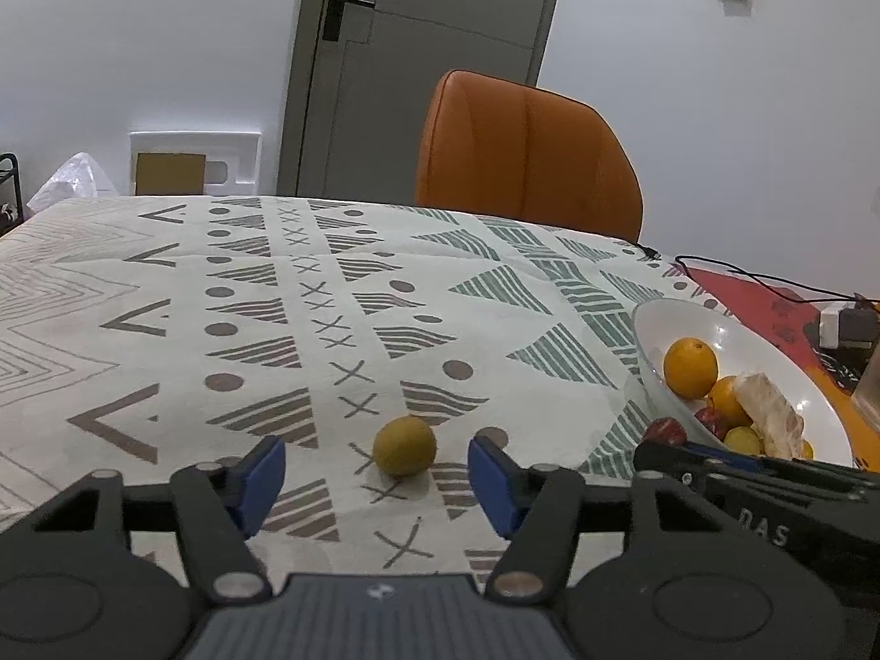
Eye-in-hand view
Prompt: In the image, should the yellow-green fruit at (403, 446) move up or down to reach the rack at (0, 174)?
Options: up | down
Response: up

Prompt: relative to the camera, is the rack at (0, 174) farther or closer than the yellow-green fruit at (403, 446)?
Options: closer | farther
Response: farther

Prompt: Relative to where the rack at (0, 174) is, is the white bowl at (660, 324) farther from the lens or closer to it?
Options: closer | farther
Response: closer

